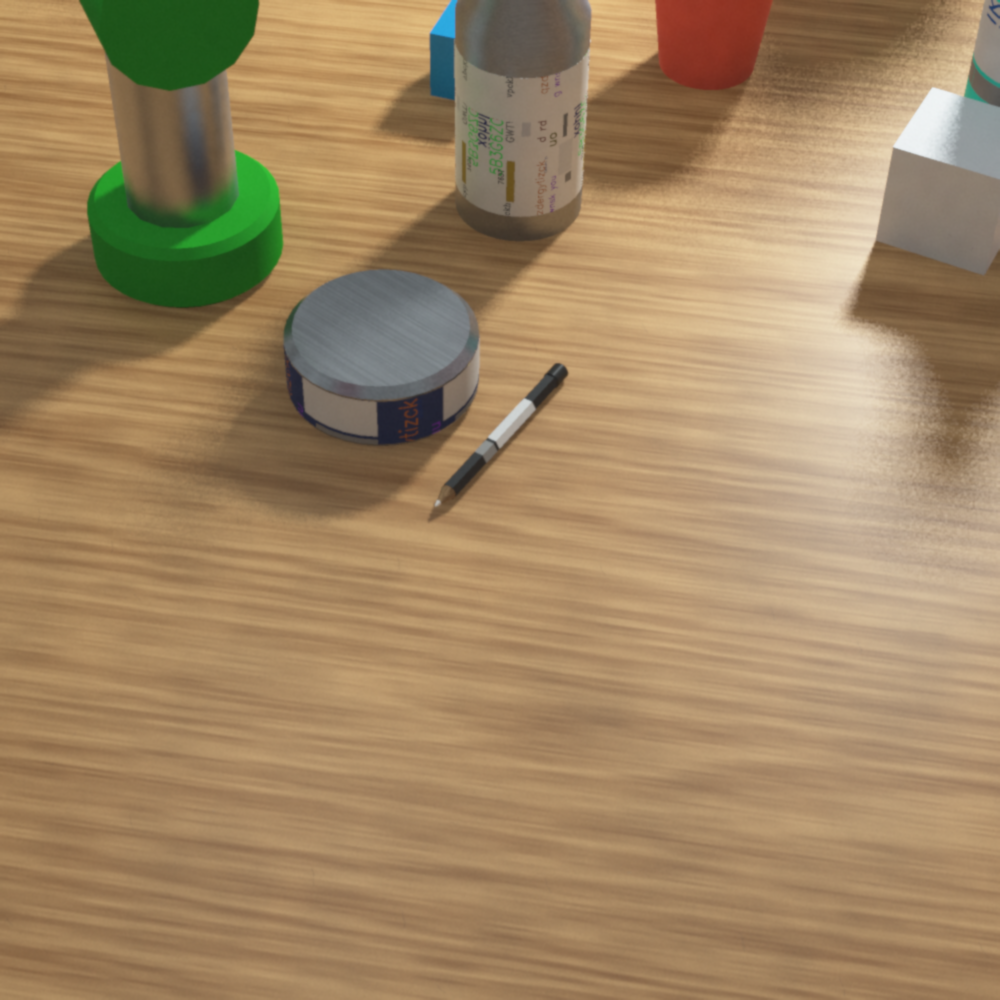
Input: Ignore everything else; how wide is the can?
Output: 3.2 in
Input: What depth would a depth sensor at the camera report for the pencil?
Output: 33.4 in
